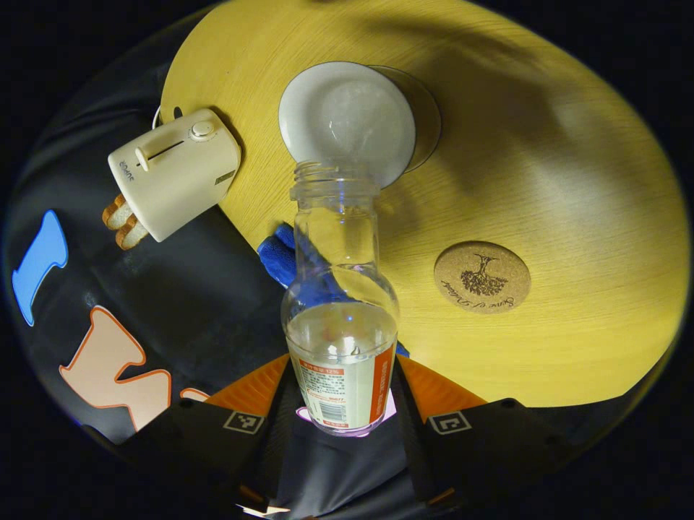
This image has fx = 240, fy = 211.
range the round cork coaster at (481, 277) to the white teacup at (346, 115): 17 cm
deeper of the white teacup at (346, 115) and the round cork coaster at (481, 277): the round cork coaster
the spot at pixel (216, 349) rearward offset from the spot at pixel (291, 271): 9 cm
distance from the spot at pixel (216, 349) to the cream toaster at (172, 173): 36 cm
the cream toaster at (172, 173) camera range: 18 cm
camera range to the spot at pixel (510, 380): 25 cm
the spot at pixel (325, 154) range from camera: 13 cm
